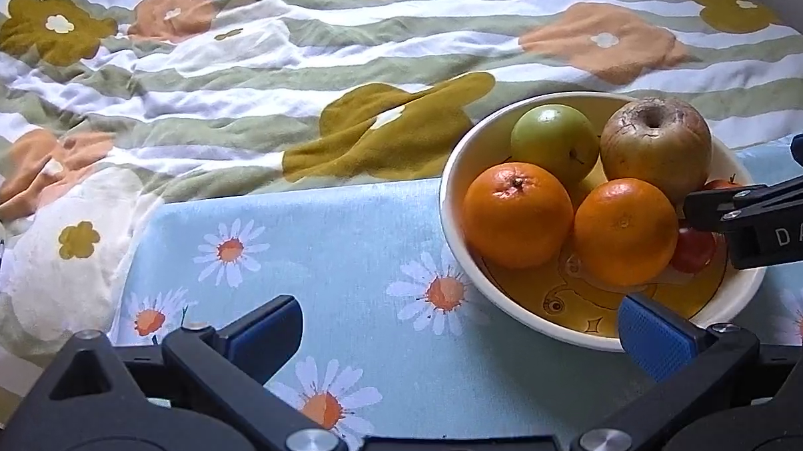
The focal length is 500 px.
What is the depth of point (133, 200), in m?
0.602
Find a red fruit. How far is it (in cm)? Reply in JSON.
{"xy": [694, 249], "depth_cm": 25.9}
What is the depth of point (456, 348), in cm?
25.6
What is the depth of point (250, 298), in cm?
27.8
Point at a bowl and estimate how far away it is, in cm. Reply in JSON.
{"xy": [558, 300], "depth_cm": 26.6}
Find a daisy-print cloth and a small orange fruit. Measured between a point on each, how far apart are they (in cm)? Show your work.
Daisy-print cloth: at (406, 352), depth ≈ 25.5 cm
Small orange fruit: at (517, 213), depth ≈ 25.5 cm
Offset across the image ≈ 9.5 cm
Depth offset = 25.5 - 25.5 = 0.0 cm
Total distance = √(offset across the image² + depth offset²) = √(9.5² + 0.0²) = 9.5 cm
